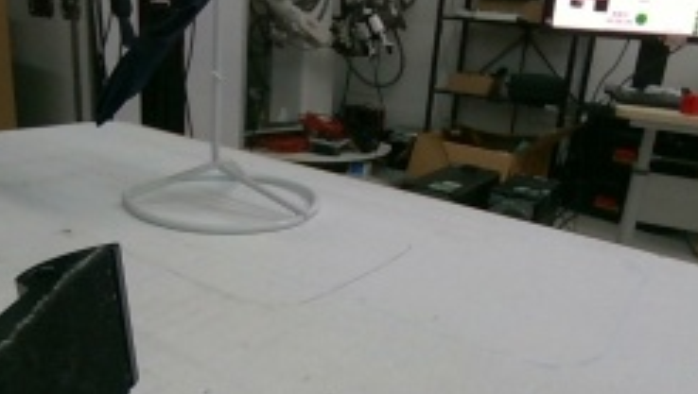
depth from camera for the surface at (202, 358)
25 cm.
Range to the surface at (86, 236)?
37 cm.
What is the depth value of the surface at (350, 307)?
30 cm.
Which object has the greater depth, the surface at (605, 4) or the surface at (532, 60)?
The surface at (532, 60).
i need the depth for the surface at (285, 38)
308 cm.
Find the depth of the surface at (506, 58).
329 cm.
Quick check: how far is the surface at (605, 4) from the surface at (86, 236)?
159 cm.
